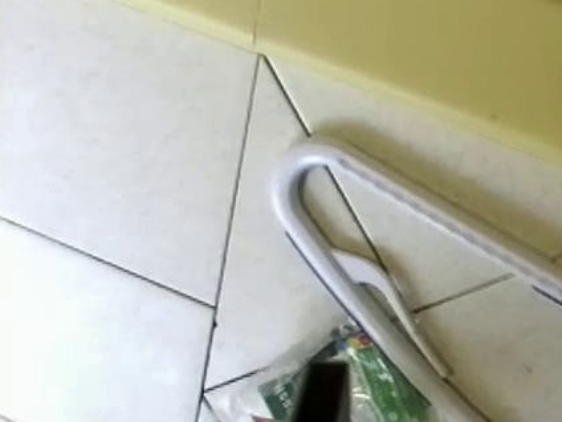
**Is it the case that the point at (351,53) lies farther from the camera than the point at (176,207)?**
Nope

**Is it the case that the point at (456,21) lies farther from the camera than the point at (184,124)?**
Nope

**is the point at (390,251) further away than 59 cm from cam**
Nope

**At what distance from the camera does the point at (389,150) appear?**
33.2 cm

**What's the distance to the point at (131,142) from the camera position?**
37.9 cm

